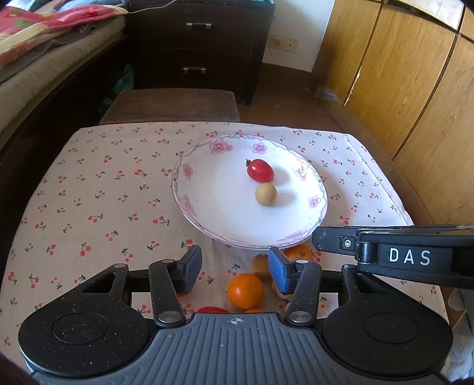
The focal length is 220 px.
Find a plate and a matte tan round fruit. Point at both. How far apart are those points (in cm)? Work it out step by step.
Plate: pixel (207, 189), depth: about 26.8 cm
Matte tan round fruit: pixel (266, 194), depth: about 25.2 cm
Gap in the image plane: about 6.9 cm
Depth gap = 26.8 - 25.2 = 1.6 cm
Distance = sqrt(gap in the image plane^2 + depth gap^2) = sqrt(6.9^2 + 1.6^2) = 7.1 cm
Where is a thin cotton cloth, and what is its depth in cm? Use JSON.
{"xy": [97, 189], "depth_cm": 24.7}
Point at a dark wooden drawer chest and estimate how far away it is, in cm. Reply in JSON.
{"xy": [196, 44], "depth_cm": 69.3}
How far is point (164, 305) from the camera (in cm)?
6.6
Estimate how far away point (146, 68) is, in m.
0.726
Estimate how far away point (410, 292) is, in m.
0.210
